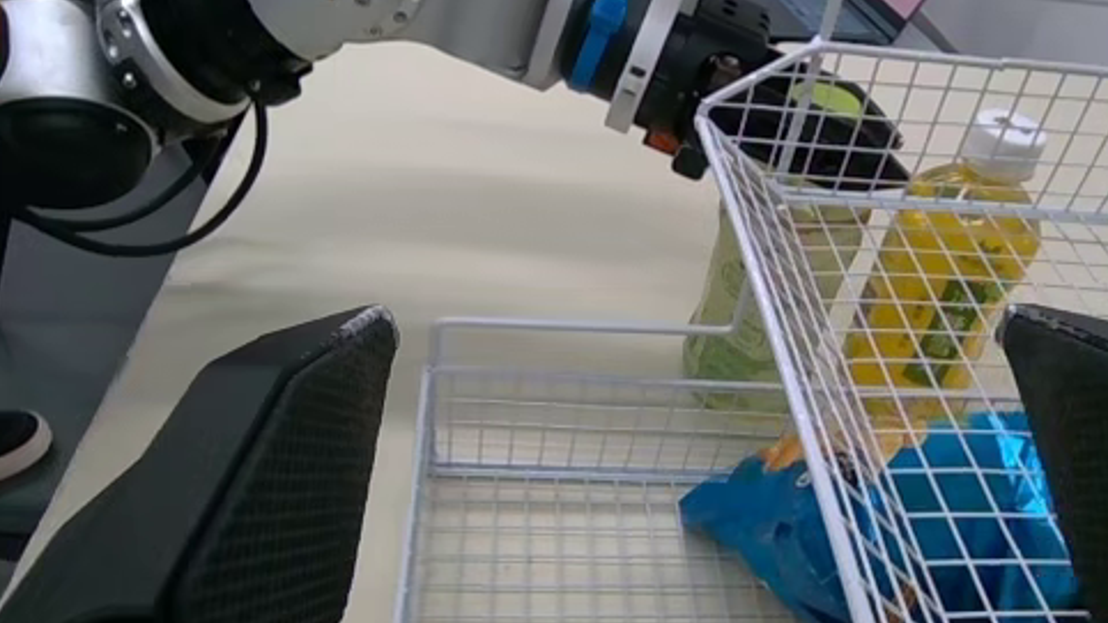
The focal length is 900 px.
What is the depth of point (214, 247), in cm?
44.8
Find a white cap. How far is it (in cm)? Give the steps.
Location: (1003, 148)
Opposite edges: (966, 133), (1040, 158)
Size in the image = sqrt((1040 - 966)^2 + (158 - 133)^2) = 78 px
True size: about 2.9 cm
Distance from the camera = focal length * true size / size in the image = 900 * 2.9 / 78 = 33.5 cm
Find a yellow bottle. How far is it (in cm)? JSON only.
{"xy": [945, 270], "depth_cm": 35.9}
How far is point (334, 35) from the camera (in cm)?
33.5
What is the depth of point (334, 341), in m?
0.083
